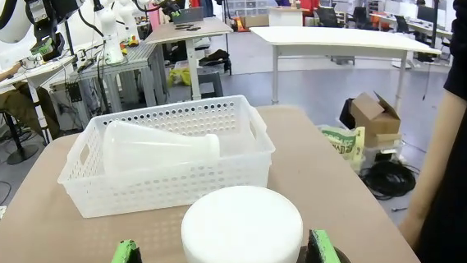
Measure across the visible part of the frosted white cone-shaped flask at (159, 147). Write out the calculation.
Physical size ≈ 16.8 cm
Edge pixels: (103, 147), (219, 147)
Apparent size = 219 - 103 = 116 px
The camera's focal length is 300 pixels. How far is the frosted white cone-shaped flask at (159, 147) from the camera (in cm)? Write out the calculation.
Distance = focal length × physical size / apparent size = 300 × 16.8 / 116 = 43.4 cm
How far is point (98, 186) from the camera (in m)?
0.36
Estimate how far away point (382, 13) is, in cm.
469.5
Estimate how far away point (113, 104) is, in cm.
205.4
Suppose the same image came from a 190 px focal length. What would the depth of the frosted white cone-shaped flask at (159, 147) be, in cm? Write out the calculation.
Distance = focal length × physical size / apparent size = 190 × 16.8 / 116 = 27.5 cm
